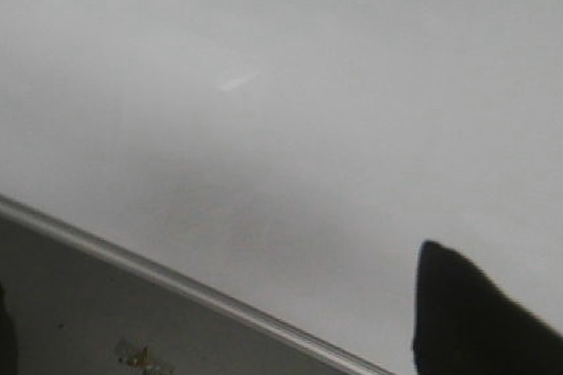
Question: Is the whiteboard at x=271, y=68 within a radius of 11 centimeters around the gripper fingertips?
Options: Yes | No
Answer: No

